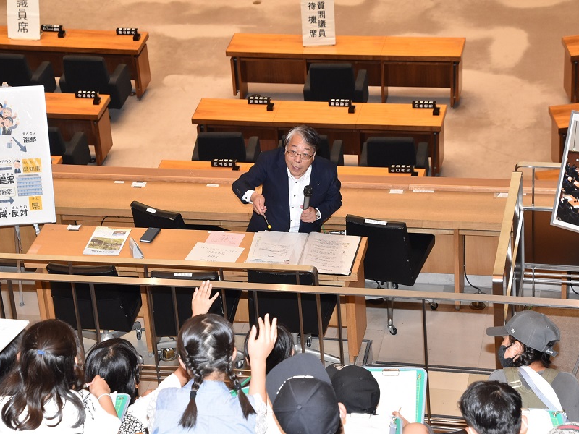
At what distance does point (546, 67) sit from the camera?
1977 centimetres

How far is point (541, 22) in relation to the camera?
2146cm

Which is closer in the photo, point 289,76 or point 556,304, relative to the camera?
point 556,304

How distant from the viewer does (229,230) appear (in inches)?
510

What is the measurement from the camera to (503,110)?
18.5 metres

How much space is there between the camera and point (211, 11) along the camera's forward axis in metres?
23.6

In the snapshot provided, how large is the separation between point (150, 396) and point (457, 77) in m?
12.5

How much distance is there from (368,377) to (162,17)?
17139 millimetres

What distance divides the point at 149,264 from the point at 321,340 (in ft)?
4.37

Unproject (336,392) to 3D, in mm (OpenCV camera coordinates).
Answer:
(174, 645, 6664)

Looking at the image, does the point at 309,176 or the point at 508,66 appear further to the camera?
the point at 508,66

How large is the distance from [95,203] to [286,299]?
263cm

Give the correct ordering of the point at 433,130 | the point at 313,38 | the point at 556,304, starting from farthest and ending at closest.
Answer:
the point at 313,38
the point at 433,130
the point at 556,304

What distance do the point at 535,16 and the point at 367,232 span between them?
11.0 meters

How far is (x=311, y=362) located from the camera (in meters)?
6.39

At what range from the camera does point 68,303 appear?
10.8m

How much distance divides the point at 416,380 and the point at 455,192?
17.1 ft

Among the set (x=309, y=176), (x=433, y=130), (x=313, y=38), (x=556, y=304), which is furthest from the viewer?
(x=313, y=38)

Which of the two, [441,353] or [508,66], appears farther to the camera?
[508,66]

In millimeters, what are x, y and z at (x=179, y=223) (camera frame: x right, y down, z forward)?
(-716, 45, 11767)

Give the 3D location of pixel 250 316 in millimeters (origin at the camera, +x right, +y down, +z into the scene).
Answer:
(-238, 602, 10960)

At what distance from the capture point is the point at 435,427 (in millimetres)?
9233

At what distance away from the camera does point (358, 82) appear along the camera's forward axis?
1814 centimetres
